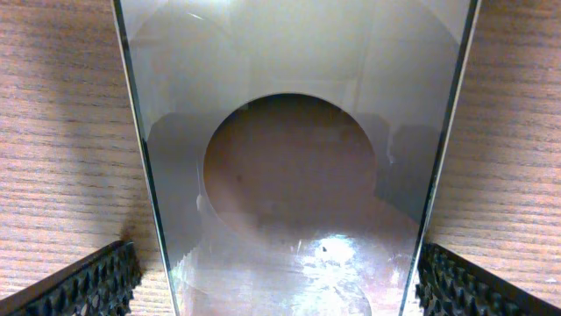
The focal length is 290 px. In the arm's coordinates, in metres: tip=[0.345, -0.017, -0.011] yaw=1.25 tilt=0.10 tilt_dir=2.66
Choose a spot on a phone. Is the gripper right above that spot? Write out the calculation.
Phone: pixel (289, 176)
Spot straight below the gripper: (279, 259)
Offset right in the image ≈ 0.003 m
Offset up in the image ≈ 0.033 m
Image right, in the arm's axes = (cos(yaw), sin(yaw)) = (cos(1.25), sin(1.25)) = (0.315, 0.949)
Image up, in the arm's axes = (-sin(yaw), cos(yaw)) = (-0.949, 0.315)
Move = offset right × image right + offset up × image up = 0.003 × (0.315, 0.949) + 0.033 × (-0.949, 0.315) = (-0.030, 0.013) m
Target = tip + move = (0.345, -0.017) + (-0.030, 0.013) = (0.315, -0.004) m
Distance to move = √((-0.030)² + 0.013²) = 0.033 m
Lined up (within 0.02 m)? 0.033 ≥ 0.02, so no
